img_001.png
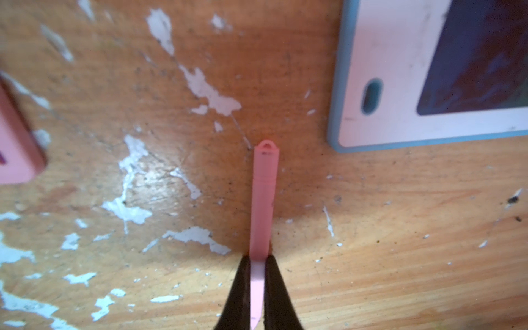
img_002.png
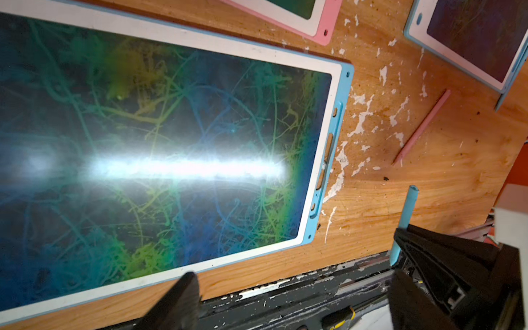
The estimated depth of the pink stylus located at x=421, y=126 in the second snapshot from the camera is 29.2 centimetres.
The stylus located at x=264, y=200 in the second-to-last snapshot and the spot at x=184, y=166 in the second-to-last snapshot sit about 3.3 centimetres from each other.
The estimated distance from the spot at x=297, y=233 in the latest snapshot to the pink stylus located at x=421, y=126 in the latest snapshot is 20.4 centimetres.
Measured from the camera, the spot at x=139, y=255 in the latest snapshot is 20.6 centimetres away.
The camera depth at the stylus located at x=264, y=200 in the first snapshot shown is 7.5 centimetres.
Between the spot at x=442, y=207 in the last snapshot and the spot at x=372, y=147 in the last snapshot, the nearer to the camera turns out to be the spot at x=372, y=147 in the last snapshot.
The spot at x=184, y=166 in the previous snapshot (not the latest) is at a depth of 6.8 centimetres.
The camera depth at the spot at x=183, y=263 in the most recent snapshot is 22.6 centimetres.
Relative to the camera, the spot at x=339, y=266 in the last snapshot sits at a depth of 34.6 centimetres.
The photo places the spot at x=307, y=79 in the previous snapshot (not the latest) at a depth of 6.0 centimetres.
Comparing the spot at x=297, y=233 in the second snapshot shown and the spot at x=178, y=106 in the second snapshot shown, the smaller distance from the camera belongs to the spot at x=178, y=106 in the second snapshot shown.
